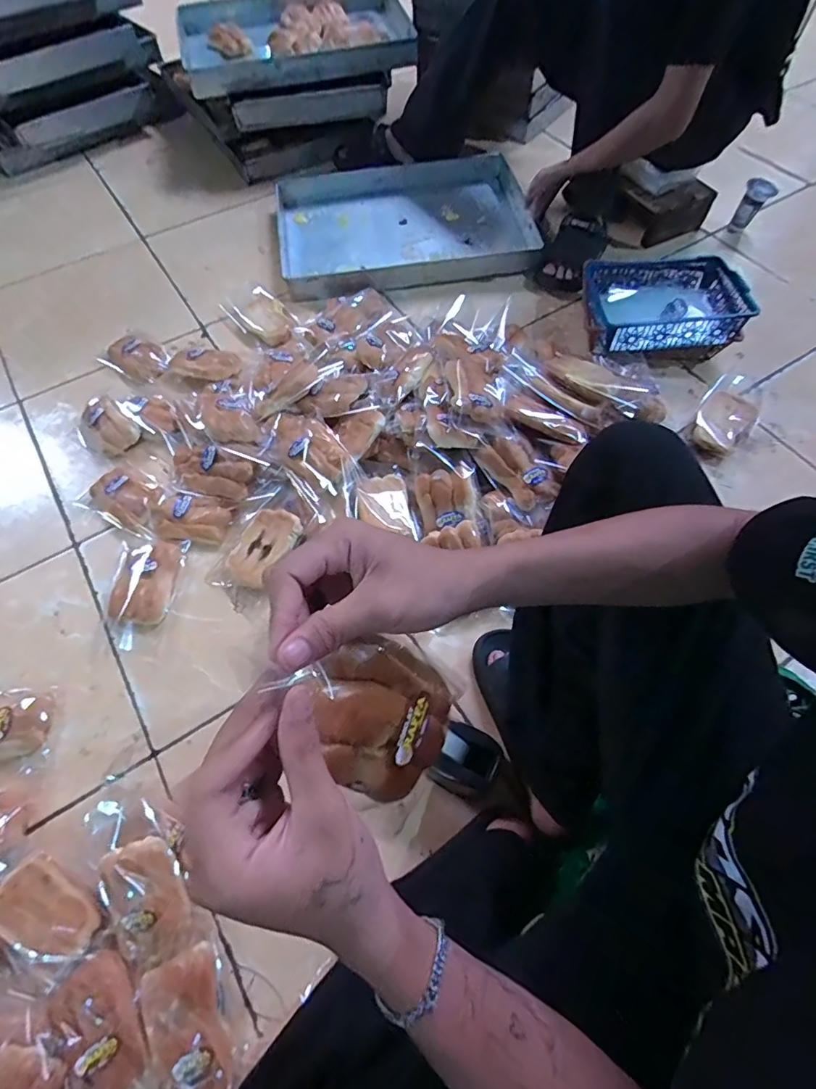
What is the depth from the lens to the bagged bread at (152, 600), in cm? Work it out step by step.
Opposite edges: (161, 539), (123, 649)
Real size across the view ≈ 18.9 cm
Apparent size = √((161 − 123)² + (649 − 539)²) = 116 px
Focal length ≈ 490 px
Distance from the camera = focal length × real size ÷ apparent size = 490 × 18.9 ÷ 116 = 79.8 cm
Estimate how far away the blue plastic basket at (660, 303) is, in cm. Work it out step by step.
Opposite edges: (585, 315), (759, 308)
Real size across the view ≈ 37.0 cm
Apparent size = √((759 − 585)² + (315 − 308)²) = 174 px
Distance from the camera = focal length × real size ÷ apparent size = 490 × 37.0 ÷ 174 = 104.2 cm
